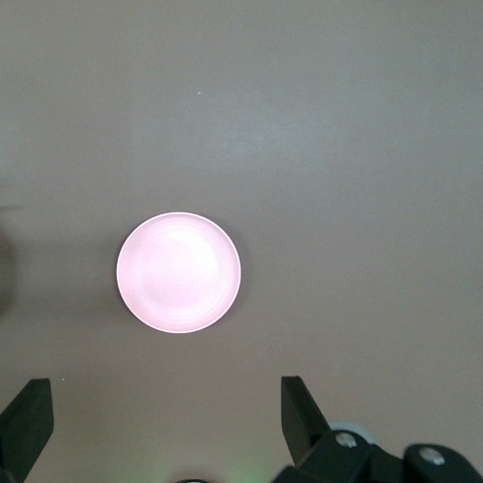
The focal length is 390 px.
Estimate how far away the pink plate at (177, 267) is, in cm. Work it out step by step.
Physical span ≈ 19.6 cm
Opposite edges: (117, 272), (239, 272)
Apparent span = 239 − 117 = 122 px
Depth = focal length × physical span ÷ apparent span = 390 × 19.6 ÷ 122 = 62.7 cm
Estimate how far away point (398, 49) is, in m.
0.591
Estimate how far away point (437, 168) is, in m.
0.619
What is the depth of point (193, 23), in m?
0.584
